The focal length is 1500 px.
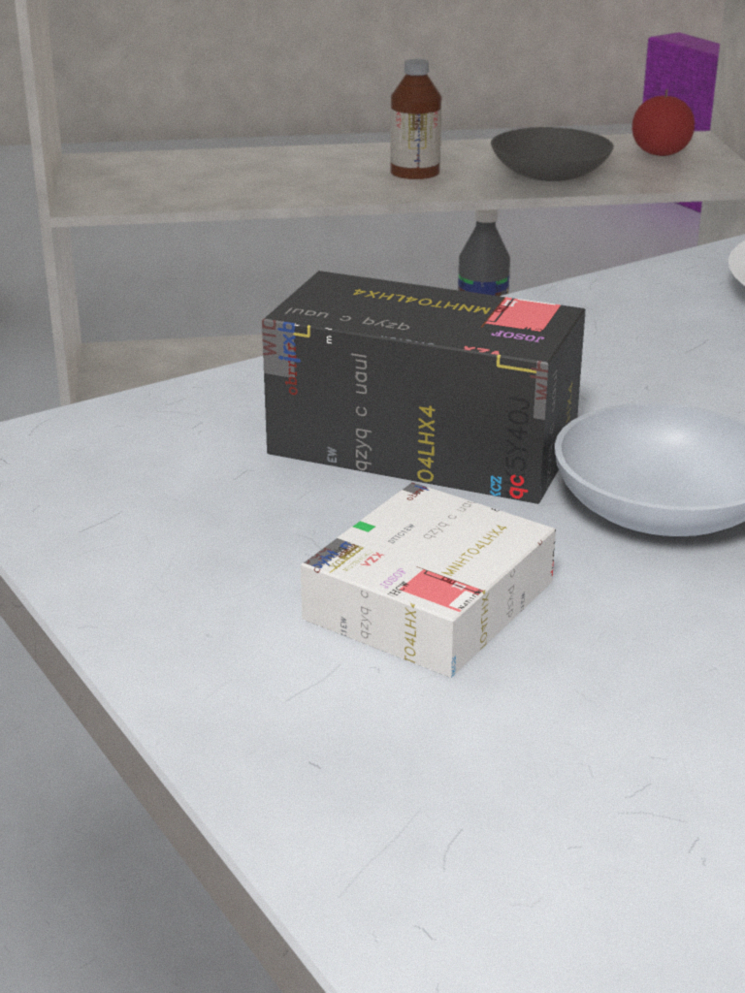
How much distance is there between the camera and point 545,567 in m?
0.625

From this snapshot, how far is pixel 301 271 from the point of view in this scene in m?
3.143

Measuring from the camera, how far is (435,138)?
1.873 m

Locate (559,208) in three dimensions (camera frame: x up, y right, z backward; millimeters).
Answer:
(670, 435, -3490)

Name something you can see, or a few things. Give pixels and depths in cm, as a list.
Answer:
- bowl [657, 466]: 71.6 cm

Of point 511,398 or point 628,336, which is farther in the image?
point 628,336

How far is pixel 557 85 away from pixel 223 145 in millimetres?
914

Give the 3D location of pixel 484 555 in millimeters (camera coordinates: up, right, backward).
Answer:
(-24, 45, -603)

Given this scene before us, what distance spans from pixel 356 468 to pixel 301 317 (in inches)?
3.05

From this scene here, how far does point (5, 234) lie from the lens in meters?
3.339

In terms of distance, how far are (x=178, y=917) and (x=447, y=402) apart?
101.2cm

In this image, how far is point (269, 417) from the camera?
726 millimetres

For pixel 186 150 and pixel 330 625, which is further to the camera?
pixel 186 150

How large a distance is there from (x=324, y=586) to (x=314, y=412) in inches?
5.57

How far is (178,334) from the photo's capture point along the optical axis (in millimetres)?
2855

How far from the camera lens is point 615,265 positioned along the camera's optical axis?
3.173m

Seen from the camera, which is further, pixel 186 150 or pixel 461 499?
pixel 186 150

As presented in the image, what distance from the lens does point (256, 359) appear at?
835 mm
